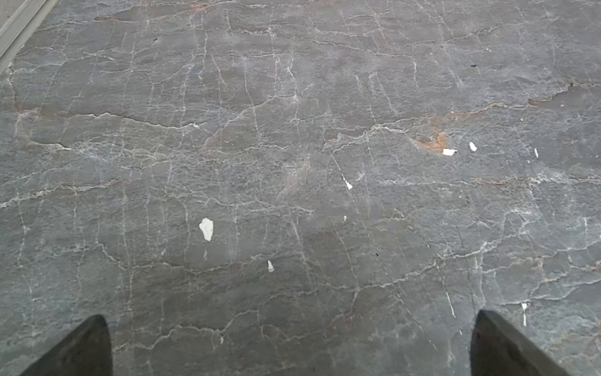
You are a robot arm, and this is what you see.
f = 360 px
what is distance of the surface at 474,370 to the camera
~0.102 meters
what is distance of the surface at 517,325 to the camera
~0.161 meters
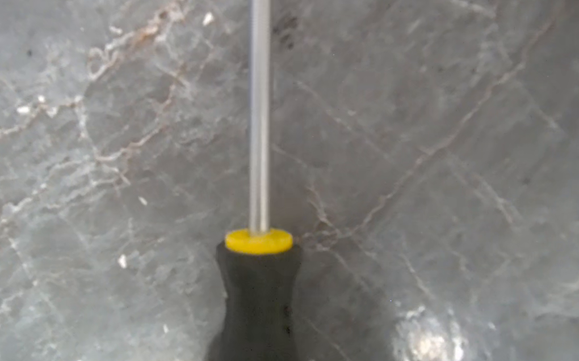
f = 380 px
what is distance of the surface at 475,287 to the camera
~0.092 meters
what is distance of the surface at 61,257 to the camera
~0.096 meters
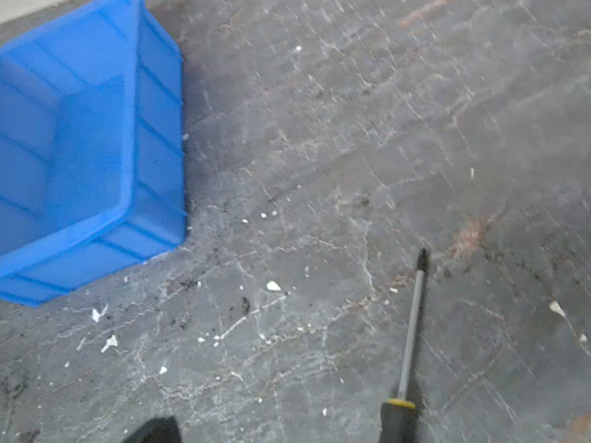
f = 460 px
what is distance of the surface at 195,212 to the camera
~0.344 meters
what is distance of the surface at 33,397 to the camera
~0.342 meters
